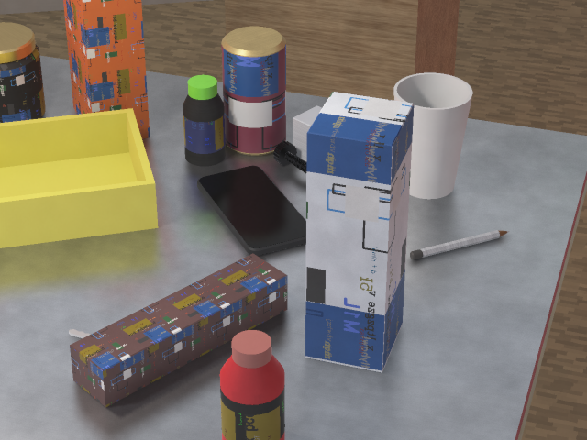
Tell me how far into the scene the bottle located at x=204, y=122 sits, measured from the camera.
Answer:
Maybe 1.44 m.
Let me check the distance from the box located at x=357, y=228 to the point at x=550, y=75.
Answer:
Approximately 2.67 m.
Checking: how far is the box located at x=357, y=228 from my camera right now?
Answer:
About 1.12 m.
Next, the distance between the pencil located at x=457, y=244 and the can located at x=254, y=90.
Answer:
That's roughly 0.27 m.
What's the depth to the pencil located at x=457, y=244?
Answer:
1.34 m, roughly.
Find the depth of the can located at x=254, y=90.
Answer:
I'd estimate 1.44 m.
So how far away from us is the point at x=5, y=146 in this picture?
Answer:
It's 1.45 m away.
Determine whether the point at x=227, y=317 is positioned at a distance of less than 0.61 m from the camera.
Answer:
no
